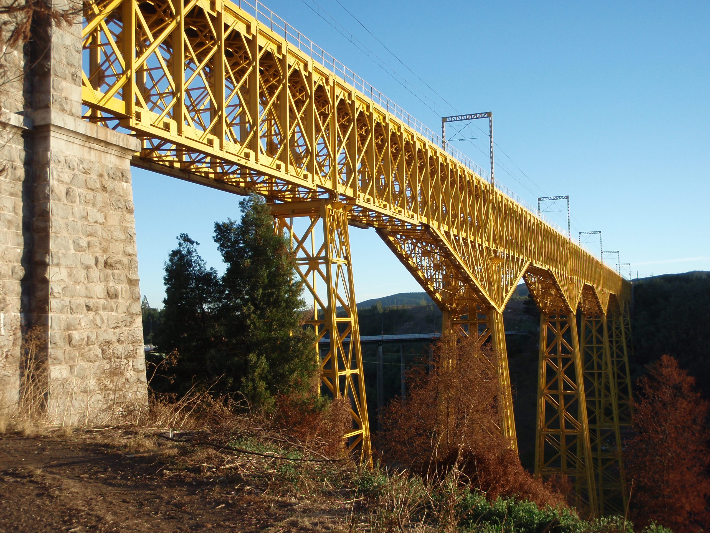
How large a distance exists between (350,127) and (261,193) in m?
2.97

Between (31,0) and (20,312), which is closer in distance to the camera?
(31,0)

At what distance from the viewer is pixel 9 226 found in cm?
635

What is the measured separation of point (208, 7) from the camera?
9.58 meters

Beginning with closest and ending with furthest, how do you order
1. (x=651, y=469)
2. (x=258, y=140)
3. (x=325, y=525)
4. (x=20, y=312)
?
(x=325, y=525) < (x=20, y=312) < (x=258, y=140) < (x=651, y=469)

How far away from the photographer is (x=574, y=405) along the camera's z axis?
165 ft

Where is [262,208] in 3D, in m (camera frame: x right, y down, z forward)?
(-1.87, -1.17, 11.75)

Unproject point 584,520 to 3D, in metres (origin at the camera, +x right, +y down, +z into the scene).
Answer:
(3.19, 3.52, 8.02)

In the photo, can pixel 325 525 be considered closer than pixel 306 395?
Yes

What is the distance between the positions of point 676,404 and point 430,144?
2027 centimetres

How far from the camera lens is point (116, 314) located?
24.2 feet

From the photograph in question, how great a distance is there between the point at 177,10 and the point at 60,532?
7824 mm

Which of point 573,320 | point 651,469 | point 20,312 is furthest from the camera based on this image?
point 573,320

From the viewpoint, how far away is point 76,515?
3916 millimetres

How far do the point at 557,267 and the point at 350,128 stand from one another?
21.2 meters

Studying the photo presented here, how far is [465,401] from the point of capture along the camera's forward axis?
16.5m

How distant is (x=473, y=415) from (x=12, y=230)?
13.0 meters

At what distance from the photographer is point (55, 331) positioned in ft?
21.3

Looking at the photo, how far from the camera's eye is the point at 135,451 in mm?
5516

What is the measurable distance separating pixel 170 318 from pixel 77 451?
21.7 ft

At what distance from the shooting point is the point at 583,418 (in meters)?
28.6

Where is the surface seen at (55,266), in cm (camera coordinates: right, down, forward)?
(-344, 0, 662)

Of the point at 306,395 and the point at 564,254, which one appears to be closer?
the point at 306,395
